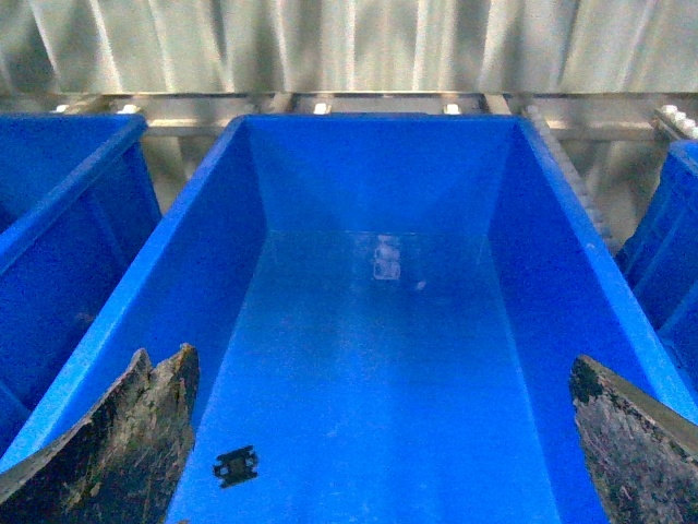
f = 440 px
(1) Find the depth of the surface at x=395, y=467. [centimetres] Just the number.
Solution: 37.5
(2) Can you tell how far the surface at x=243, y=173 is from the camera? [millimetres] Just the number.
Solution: 544
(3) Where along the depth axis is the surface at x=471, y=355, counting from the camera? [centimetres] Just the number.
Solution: 46.9
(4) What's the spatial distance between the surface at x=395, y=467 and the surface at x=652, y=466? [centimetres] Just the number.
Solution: 33.1
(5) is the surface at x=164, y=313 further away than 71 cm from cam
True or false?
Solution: false
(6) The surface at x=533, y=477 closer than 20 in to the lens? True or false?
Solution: true
